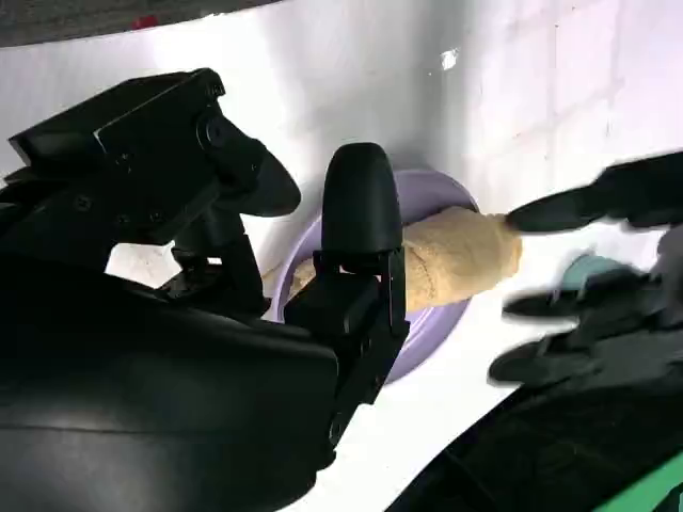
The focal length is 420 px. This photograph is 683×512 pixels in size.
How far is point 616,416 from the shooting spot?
2.924ft

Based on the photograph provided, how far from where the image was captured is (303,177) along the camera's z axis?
11.45 inches

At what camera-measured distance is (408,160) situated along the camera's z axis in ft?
1.084

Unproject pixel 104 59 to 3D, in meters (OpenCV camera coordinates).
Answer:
(-0.120, -0.102, 0.210)

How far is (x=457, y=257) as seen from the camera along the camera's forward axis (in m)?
0.295

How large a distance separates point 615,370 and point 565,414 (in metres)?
0.833

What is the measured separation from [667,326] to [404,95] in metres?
0.217

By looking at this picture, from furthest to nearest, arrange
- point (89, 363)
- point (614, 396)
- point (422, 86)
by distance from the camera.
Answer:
point (614, 396)
point (422, 86)
point (89, 363)

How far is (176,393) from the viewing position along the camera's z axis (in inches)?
2.40

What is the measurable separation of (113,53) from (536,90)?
329 millimetres

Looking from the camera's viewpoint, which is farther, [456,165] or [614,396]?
[614,396]

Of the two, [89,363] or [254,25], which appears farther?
[254,25]

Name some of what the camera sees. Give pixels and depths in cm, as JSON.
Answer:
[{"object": "lilac plate", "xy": [427, 341], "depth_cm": 39.5}, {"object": "rolled cream towel", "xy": [459, 251], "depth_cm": 29.6}]

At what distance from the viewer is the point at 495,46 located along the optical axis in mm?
326

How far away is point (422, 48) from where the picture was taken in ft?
0.974

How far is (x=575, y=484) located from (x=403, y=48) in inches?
34.96

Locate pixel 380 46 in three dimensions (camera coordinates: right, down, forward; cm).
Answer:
(2.6, -14.5, 28.1)

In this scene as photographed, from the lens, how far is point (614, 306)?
20.7 centimetres
